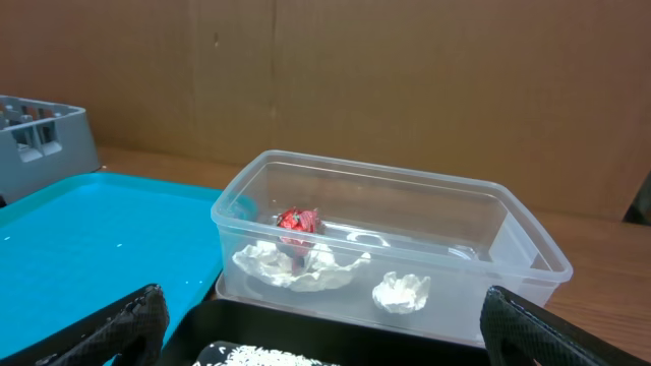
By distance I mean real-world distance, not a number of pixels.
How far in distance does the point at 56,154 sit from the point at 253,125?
30.9cm

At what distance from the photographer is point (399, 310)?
30.3 cm

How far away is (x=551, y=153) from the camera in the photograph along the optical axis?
0.56 metres

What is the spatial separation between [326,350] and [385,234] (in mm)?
217

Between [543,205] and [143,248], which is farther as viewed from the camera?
[543,205]

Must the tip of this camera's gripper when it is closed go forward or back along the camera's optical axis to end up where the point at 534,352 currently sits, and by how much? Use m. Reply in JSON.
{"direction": "back", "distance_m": 0.022}

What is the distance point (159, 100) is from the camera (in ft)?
2.05

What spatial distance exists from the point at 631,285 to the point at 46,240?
734 millimetres

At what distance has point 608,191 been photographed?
22.75 inches

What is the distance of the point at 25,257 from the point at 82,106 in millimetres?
410

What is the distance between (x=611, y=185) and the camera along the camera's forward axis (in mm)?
573

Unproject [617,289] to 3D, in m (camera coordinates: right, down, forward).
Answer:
(0.376, 0.137, 0.417)

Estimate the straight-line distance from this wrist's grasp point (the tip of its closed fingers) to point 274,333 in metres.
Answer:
0.21

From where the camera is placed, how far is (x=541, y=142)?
0.56 meters

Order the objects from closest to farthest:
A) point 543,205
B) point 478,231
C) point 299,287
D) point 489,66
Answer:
point 299,287, point 478,231, point 489,66, point 543,205

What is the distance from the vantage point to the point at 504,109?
54.4cm

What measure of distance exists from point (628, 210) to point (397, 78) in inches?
19.05

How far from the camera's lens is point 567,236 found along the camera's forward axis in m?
0.53

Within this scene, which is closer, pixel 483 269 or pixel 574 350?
pixel 574 350

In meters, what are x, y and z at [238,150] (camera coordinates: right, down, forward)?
(-0.165, -0.060, 0.646)

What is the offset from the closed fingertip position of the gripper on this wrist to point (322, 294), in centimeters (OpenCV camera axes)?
(0.1, 7.1, 21.4)

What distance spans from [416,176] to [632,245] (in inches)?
15.78

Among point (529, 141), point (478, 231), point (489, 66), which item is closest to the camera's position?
point (478, 231)

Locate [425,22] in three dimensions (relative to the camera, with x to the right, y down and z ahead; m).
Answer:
(0.159, -0.246, 0.507)

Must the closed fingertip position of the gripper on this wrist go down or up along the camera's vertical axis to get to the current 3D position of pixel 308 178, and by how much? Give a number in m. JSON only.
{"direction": "up", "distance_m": 0.039}

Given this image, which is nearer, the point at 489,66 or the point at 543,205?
the point at 489,66

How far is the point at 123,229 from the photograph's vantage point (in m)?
0.42
